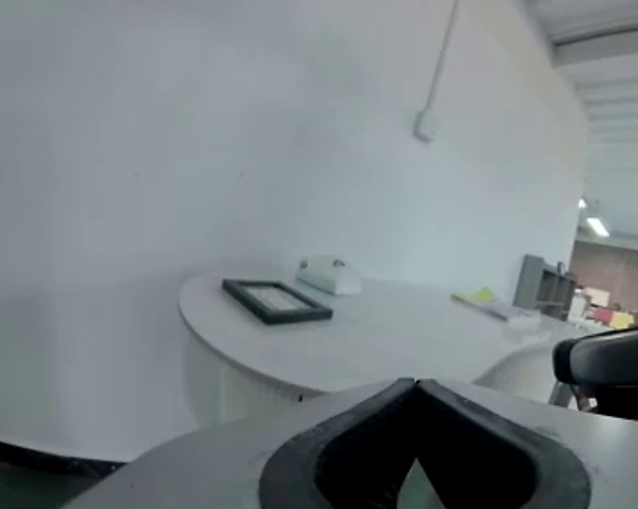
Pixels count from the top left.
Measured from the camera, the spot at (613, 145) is 160.9 cm away.
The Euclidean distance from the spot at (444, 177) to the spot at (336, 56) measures 59.2 cm.
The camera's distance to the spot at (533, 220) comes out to 129.5 cm.
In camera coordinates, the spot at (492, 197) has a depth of 109.1 cm.
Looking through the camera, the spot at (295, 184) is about 76.4 cm away.
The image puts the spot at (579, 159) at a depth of 150.8 cm.
